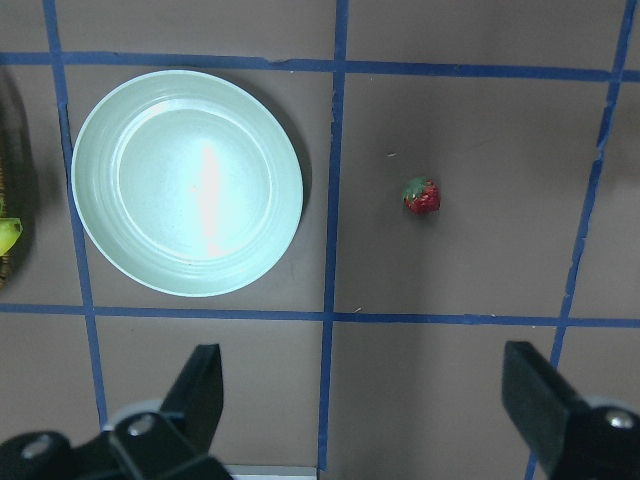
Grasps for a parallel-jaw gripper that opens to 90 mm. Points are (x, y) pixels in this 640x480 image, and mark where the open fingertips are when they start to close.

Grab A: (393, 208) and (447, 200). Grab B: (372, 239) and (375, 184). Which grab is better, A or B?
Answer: A

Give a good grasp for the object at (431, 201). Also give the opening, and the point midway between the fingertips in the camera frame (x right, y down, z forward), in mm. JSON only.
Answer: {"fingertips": [[398, 213], [442, 175]], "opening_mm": 52, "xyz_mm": [84, -40, 428]}

